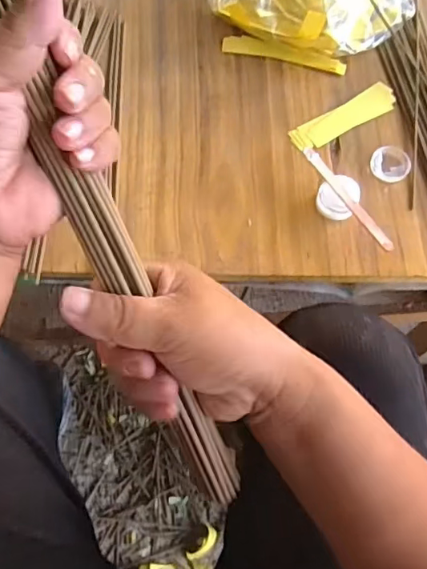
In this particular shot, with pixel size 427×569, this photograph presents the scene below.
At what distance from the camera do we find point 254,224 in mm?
472

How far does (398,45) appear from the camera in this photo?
1.851ft

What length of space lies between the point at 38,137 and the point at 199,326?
0.367 ft

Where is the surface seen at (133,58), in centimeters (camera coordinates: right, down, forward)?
(-8.5, -24.2, 53.9)

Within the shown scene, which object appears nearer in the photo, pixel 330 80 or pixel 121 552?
pixel 330 80

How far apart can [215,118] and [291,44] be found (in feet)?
0.404

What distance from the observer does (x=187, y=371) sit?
0.806 feet

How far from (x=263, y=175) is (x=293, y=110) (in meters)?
0.089

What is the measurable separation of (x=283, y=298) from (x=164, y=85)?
47.8cm

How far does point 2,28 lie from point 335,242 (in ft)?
1.119

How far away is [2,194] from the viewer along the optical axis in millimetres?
216

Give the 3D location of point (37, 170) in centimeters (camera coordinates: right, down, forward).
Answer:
(-7.9, -5.1, 23.0)

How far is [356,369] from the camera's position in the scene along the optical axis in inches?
15.69

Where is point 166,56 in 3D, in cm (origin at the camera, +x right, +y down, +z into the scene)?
(-5.1, -24.7, 54.5)

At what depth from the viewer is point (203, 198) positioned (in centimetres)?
47.9

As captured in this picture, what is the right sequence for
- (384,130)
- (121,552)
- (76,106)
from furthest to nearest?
(121,552) > (384,130) > (76,106)

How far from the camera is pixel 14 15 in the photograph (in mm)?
195

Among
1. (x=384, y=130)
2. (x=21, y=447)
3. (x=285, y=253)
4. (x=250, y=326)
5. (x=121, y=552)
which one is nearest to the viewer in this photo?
(x=250, y=326)

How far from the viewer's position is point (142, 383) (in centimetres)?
25.4

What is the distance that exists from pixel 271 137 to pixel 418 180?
0.149 metres

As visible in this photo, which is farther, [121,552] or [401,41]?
[121,552]

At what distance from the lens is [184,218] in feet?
1.545
